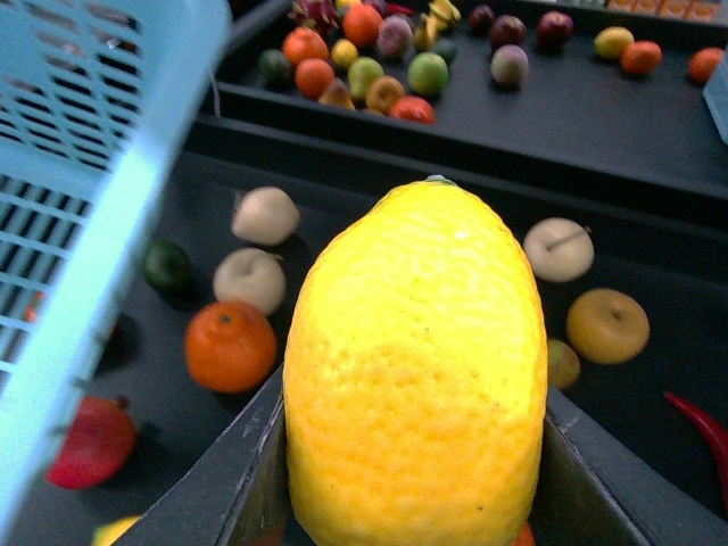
In this image, is the point at (367, 446) over 4.2cm away from the camera? (yes/no) yes
In this image, is the point at (355, 24) over 200cm away from the camera? (yes/no) no
In this image, is the point at (491, 239) over 10cm away from the camera? (yes/no) no
In this image, is the point at (482, 510) over 9cm away from the camera? (yes/no) no
In this image, is the point at (279, 79) over 55cm away from the camera? (yes/no) yes
In this image, is the point at (346, 262) over 10cm away from the camera? (yes/no) no
